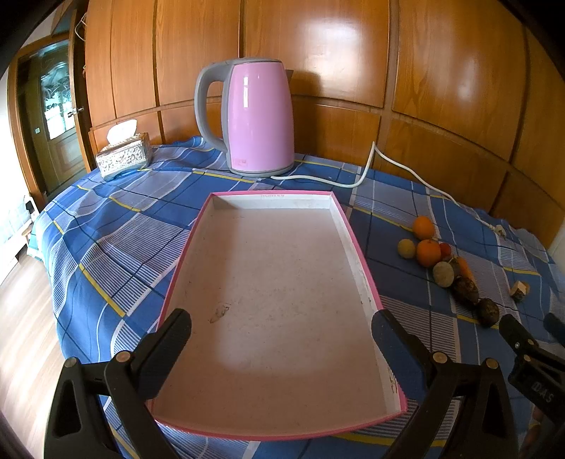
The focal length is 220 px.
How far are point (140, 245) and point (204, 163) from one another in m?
0.312

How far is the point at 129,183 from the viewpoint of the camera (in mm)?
452

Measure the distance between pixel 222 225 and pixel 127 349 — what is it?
0.206m

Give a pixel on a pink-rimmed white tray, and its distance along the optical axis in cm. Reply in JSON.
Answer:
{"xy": [353, 244], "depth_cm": 23.5}

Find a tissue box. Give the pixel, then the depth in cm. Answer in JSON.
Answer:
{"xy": [123, 155], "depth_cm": 47.4}

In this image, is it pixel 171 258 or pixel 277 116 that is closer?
pixel 171 258

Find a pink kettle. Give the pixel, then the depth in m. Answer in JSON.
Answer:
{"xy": [256, 116], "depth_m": 0.342}

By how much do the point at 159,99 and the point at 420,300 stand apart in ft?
3.115

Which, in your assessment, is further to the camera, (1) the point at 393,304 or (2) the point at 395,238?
(2) the point at 395,238

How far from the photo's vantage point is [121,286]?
21.1 centimetres

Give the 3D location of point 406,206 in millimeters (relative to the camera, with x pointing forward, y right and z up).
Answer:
(367, 246, 76)

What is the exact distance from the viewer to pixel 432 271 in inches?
9.83

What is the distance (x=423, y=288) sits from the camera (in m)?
0.227

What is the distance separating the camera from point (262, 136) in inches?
14.44

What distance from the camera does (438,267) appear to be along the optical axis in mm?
227

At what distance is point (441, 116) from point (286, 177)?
412mm

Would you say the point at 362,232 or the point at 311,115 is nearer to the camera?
the point at 362,232

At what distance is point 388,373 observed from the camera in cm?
13.9

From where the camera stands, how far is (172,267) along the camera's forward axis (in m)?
0.240

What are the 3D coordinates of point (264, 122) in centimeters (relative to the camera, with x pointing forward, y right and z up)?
(35.2, -2.9, 22.6)
